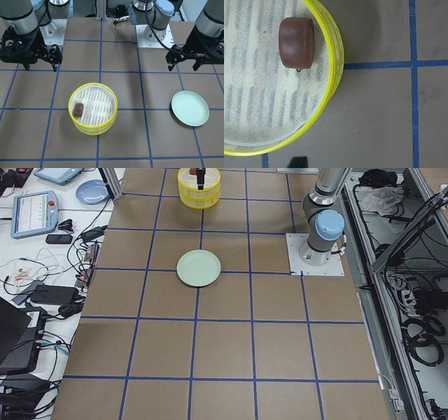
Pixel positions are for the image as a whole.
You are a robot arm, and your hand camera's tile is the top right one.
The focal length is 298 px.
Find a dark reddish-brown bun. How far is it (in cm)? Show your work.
Pixel: (297, 42)
Opposite edges: (296, 17), (296, 69)
Apparent size = 69 - 17 = 52 px
Real size ≈ 6.2 cm
Distance = focal length · real size / apparent size = 298 · 6.2 / 52 = 35.5 cm
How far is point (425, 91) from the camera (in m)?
0.48
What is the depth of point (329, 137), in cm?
47.9
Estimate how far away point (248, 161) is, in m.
0.48
